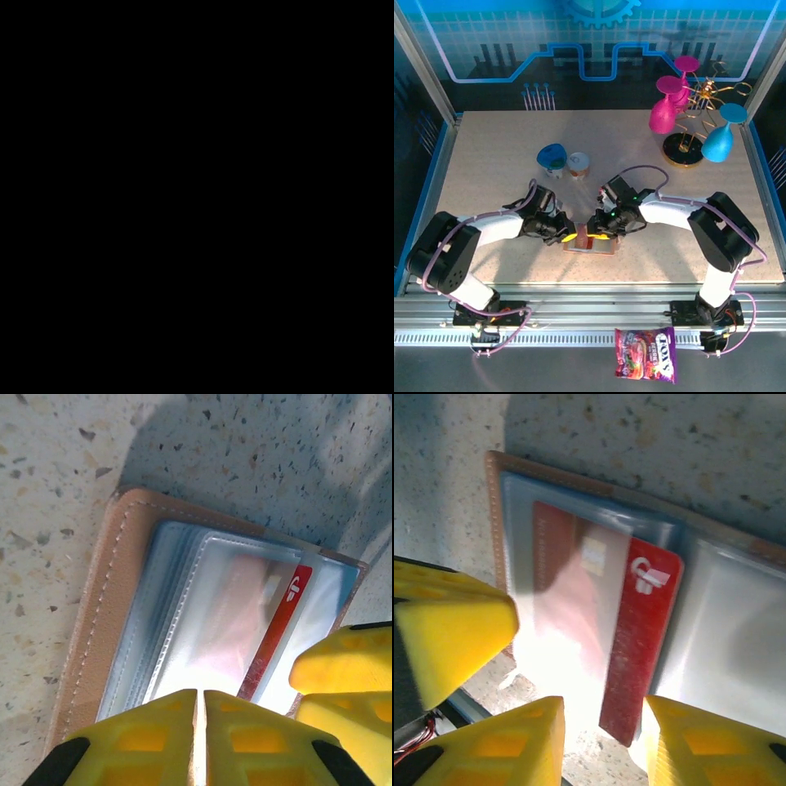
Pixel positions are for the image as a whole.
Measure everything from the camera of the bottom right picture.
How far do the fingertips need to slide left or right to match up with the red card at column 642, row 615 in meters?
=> 0.012 meters to the right.
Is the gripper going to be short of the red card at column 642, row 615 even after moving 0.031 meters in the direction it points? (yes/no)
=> No.
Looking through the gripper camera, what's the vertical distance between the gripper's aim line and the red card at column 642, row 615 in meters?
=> 0.025 meters up.
